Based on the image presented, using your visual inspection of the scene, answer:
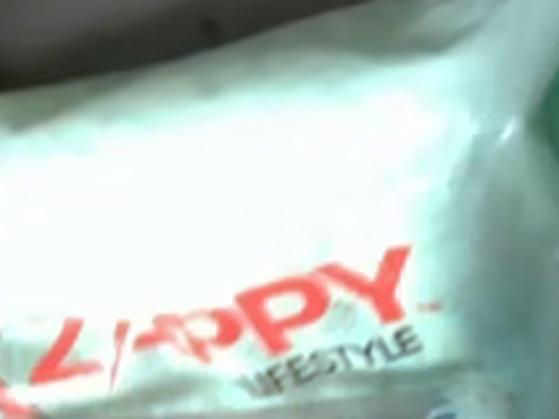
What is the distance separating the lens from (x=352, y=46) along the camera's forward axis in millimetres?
81

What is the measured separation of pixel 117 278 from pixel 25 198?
0.038ft

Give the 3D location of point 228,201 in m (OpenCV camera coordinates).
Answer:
(-0.004, -0.001, 0.084)

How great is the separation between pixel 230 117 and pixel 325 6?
1.6cm

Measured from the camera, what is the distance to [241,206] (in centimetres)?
8.4

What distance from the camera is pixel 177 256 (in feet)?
0.28

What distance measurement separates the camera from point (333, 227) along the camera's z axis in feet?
0.27

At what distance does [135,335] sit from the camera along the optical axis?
8.9 centimetres

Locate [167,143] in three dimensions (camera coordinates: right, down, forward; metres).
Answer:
(-0.010, -0.006, 0.086)

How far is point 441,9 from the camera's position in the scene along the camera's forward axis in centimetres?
8.0

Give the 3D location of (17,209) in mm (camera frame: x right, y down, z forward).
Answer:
(-24, 0, 91)

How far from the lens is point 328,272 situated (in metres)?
0.08

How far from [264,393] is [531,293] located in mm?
28

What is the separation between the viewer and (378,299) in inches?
3.17

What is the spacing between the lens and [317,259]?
3.22 inches
